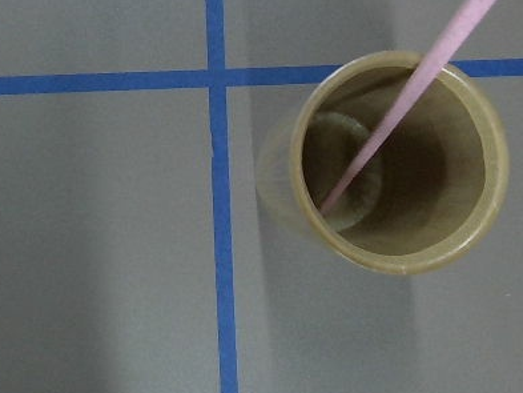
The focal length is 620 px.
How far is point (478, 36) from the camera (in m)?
0.356
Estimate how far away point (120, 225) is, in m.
0.348
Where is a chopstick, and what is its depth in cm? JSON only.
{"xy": [414, 89], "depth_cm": 22.6}
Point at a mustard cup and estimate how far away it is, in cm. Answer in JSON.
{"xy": [461, 236], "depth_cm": 22.7}
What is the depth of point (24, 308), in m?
0.346
